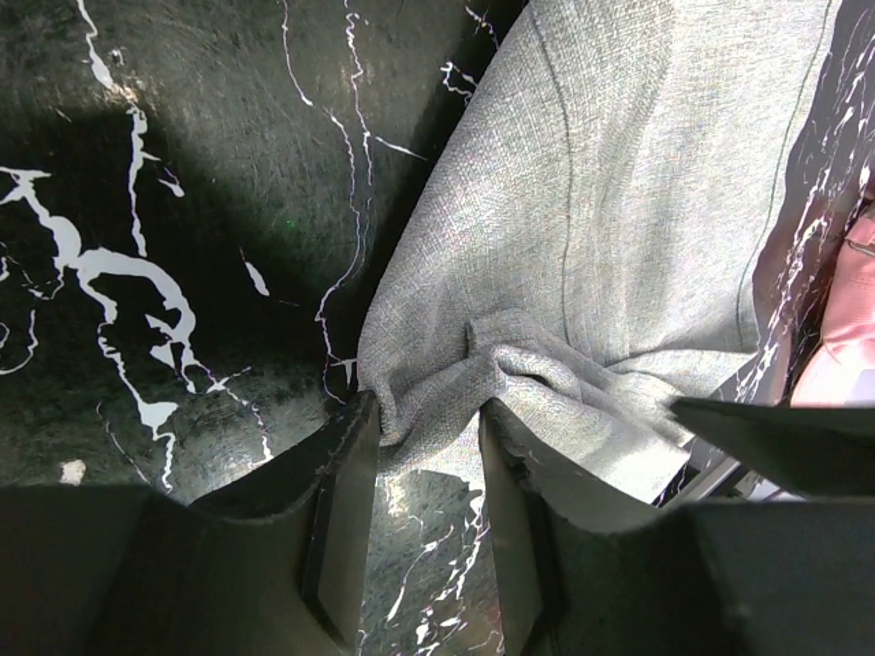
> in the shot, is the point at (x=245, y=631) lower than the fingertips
Yes.
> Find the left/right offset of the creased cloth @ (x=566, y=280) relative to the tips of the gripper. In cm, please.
It comes to 5.1 cm right.
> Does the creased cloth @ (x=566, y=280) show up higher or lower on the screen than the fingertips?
In the image, the creased cloth @ (x=566, y=280) appears higher than the fingertips.
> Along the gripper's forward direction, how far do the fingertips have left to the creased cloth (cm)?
6.7 cm in the pointing direction.
